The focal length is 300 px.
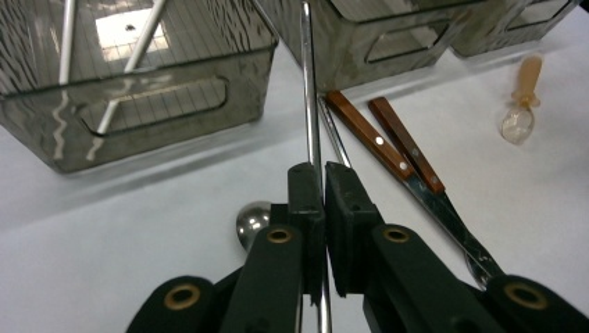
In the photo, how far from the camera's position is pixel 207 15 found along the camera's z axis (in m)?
0.288

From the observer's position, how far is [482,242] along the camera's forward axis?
230mm

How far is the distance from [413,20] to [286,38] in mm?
114

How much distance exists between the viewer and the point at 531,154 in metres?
0.283

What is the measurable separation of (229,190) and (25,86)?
15.0 cm

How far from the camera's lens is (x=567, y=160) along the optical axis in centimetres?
28.8

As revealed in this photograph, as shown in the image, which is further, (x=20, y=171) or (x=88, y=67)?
(x=88, y=67)

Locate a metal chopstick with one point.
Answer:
(309,89)

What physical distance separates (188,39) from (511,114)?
1.061ft

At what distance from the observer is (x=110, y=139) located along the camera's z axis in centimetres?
18.4

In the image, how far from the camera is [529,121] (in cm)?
30.4

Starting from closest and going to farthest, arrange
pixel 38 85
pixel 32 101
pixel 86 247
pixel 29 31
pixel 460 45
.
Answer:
pixel 32 101, pixel 86 247, pixel 38 85, pixel 29 31, pixel 460 45

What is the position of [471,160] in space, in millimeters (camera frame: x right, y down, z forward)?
(158, -6, 267)

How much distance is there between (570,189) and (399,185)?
16.9 cm

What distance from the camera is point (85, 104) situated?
0.508 ft

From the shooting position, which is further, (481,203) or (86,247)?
(481,203)

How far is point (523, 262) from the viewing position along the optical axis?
0.746ft

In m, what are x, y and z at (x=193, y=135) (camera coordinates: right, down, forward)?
(-0.073, -0.023, 0.219)
